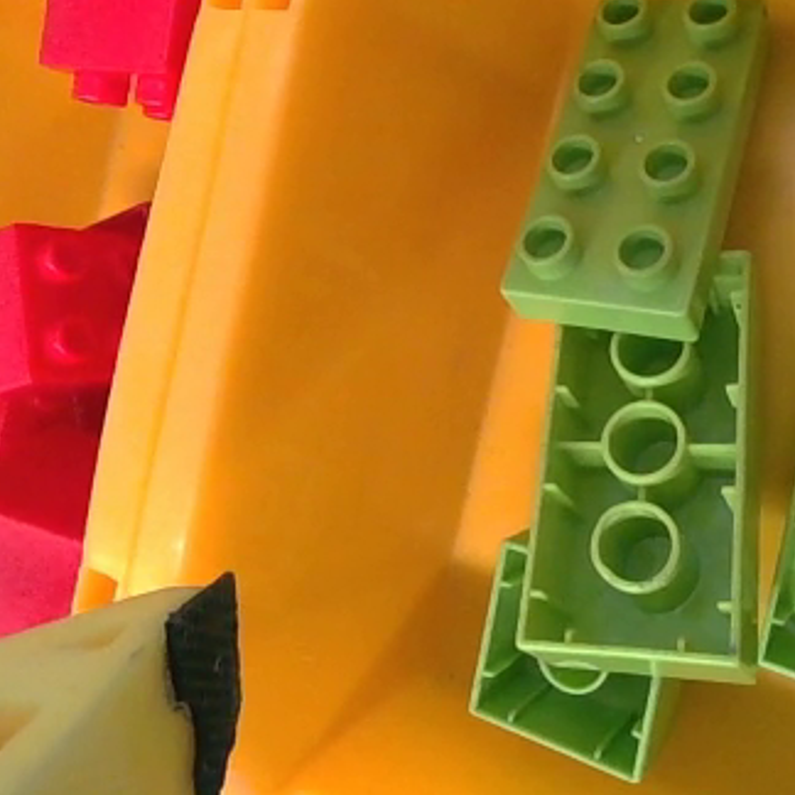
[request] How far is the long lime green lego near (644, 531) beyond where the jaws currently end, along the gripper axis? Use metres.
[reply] Approx. 0.044 m.
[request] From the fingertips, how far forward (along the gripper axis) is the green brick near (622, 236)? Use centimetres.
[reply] Approx. 6.9 cm.
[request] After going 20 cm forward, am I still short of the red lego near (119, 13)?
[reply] No.
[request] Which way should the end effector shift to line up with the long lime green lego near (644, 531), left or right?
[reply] Right.
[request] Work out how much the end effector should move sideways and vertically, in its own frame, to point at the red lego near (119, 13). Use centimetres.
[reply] Left: 6.7 cm / up: 4.1 cm.
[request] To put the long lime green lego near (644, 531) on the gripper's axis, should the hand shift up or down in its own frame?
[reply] Down.
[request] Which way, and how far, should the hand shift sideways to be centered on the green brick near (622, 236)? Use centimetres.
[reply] Right: 1.5 cm.
